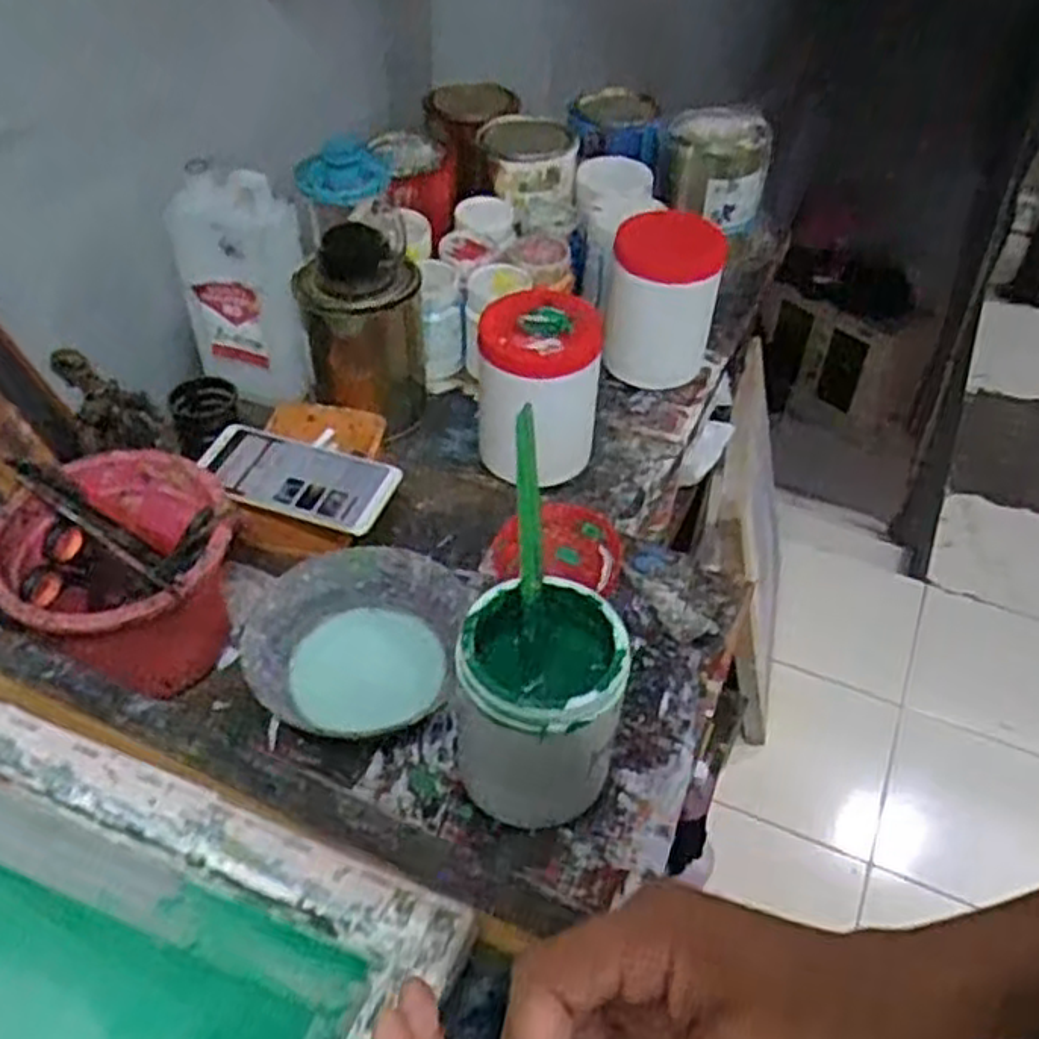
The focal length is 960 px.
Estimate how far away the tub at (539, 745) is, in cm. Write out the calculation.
Opposite edges: (545, 576), (545, 829)
Real span ≈ 15.9 cm
Span in pixels = 829 - 576 = 253 px
Distance = focal length · real span / span in pixels = 960 · 15.9 / 253 = 60.3 cm
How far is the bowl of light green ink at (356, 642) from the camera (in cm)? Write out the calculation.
Opposite edges: (238, 642), (456, 642)
Real span ≈ 15.5 cm
Span in pixels = 456 - 238 = 218 px
Distance = focal length · real span / span in pixels = 960 · 15.5 / 218 = 68.3 cm
